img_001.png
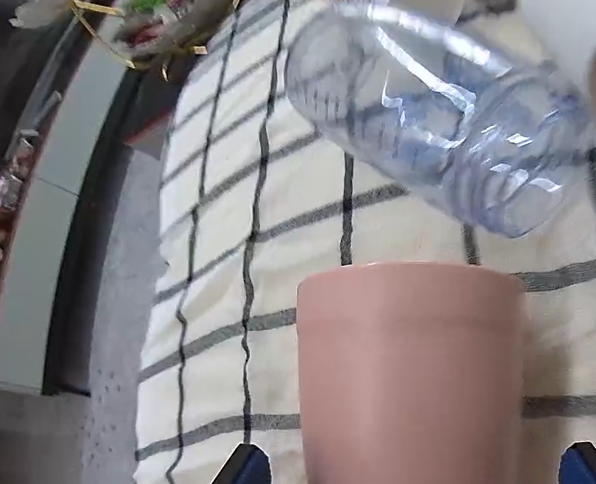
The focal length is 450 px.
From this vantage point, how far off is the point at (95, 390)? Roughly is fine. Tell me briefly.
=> It's 1342 mm away.
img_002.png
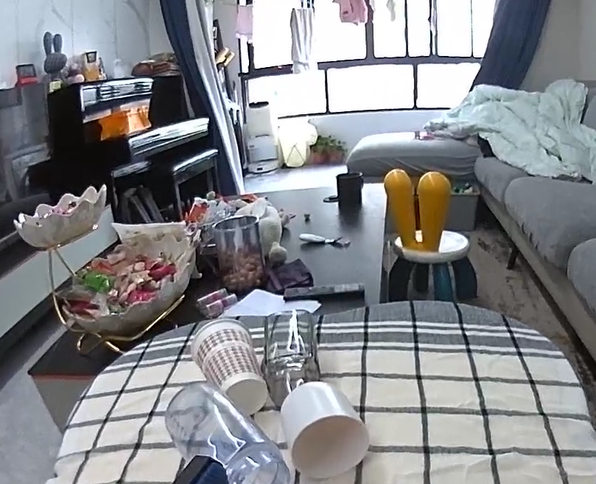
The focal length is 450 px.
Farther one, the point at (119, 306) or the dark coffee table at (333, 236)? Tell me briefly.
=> It would be the dark coffee table at (333, 236).
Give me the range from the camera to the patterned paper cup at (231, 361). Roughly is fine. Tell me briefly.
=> Around 445 mm.
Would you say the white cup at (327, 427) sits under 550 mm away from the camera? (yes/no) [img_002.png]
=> Yes.
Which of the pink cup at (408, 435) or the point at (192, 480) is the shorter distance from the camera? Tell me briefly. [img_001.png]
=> The pink cup at (408, 435) is closer to the camera.
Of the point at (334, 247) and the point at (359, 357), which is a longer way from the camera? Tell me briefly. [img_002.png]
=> The point at (334, 247) is the farther one.
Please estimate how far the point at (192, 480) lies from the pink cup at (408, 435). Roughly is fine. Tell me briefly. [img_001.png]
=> 178 mm
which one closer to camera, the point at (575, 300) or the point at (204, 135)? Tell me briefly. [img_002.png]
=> It's the point at (575, 300).
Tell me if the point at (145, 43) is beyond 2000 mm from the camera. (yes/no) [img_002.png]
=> Yes.
